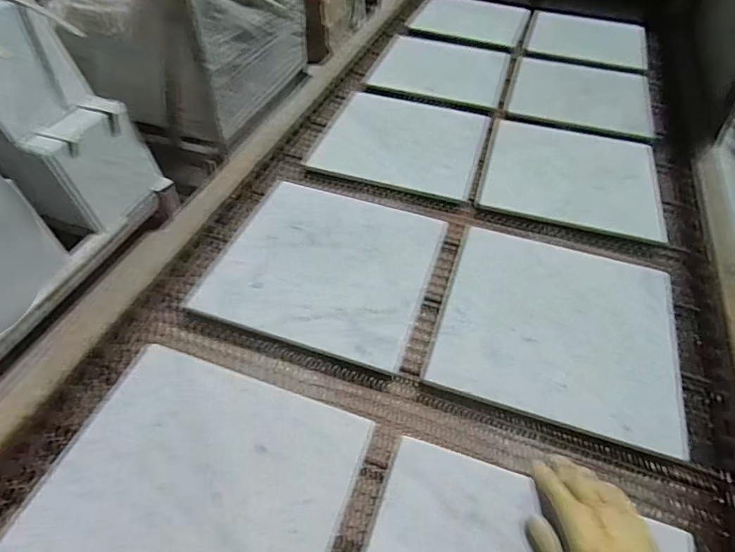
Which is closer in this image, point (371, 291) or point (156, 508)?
point (156, 508)

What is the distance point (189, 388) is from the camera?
0.563 m

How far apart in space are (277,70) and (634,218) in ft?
5.324

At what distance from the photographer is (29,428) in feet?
1.783

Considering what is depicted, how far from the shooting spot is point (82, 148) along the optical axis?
1.402m

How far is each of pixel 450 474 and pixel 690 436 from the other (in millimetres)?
287

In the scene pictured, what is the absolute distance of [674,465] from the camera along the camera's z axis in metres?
0.533

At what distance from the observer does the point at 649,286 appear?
2.264ft

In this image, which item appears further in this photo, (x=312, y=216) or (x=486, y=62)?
(x=486, y=62)

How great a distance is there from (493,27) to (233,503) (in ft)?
4.431

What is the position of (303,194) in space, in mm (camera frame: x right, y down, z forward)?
(-108, -138, 811)

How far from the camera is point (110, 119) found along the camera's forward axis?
1.472m

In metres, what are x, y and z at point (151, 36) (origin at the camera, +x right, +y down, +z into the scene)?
(-0.669, -0.741, 1.473)

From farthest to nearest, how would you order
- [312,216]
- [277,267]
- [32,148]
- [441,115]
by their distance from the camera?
1. [32,148]
2. [441,115]
3. [312,216]
4. [277,267]

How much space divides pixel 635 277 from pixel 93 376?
75.1 centimetres

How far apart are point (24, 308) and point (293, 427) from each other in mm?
1185

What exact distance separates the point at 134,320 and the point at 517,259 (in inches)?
21.57

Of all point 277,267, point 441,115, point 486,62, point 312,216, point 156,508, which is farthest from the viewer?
point 486,62

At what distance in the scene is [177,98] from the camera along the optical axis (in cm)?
164.3

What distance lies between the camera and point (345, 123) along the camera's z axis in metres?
0.970

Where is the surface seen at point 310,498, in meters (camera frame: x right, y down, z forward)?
(-0.060, 0.232, 0.495)

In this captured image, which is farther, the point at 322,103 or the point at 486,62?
the point at 486,62

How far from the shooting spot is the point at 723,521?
495mm
